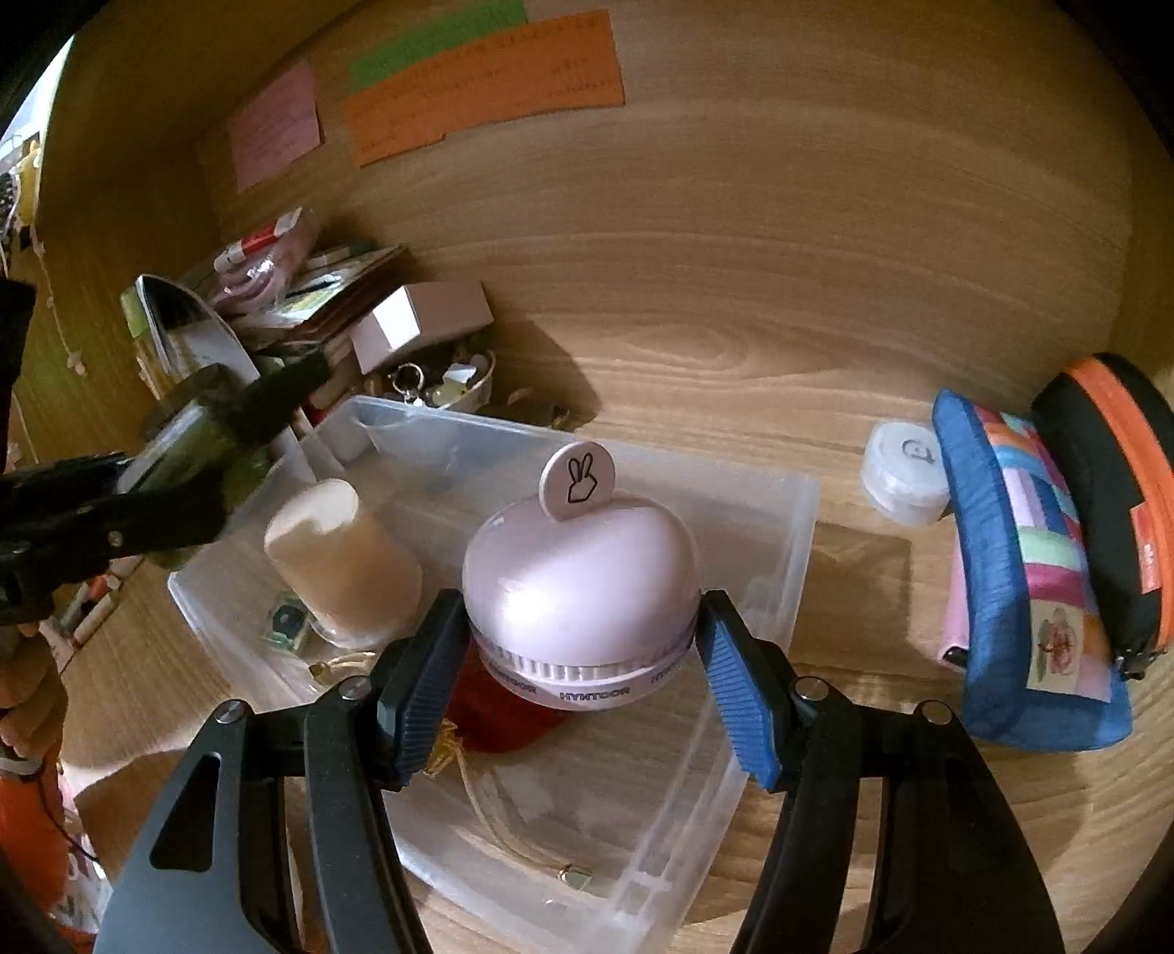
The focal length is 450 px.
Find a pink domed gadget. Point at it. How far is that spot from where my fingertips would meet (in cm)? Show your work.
Where the fingertips would meet: at (584, 613), depth ≈ 12.9 cm
Pink domed gadget: at (580, 584), depth ≈ 9.3 cm
Ahead = object depth − fingertip depth = 9.3 − 12.9 = -3.6 cm
Right of the fingertips ≈ -0.1 cm
Down from the fingertips ≈ -1.7 cm
Total distance = √(ahead² + right² + down²) = √((-3.6)² + (-0.1)² + (-1.7)²) = 4.0 cm
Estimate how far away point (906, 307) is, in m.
0.19
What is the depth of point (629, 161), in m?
0.20
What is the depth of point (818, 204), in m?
0.17
